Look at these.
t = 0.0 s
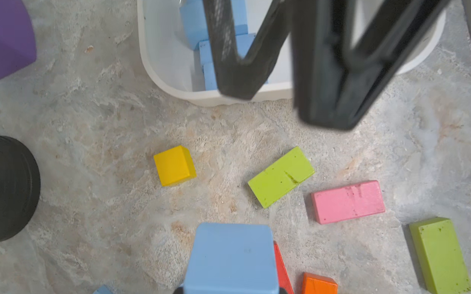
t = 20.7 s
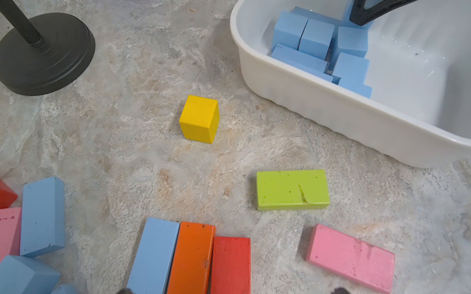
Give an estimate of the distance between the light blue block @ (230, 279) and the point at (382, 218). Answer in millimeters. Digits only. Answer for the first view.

219

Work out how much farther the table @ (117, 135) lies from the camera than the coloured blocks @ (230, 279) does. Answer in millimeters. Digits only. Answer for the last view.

73

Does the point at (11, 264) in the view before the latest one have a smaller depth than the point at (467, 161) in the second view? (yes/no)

No.

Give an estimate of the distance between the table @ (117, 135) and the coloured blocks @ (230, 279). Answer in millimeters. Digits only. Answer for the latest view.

171

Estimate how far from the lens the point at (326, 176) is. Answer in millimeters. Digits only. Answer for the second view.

229

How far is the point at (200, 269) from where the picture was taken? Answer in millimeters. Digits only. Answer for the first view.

83

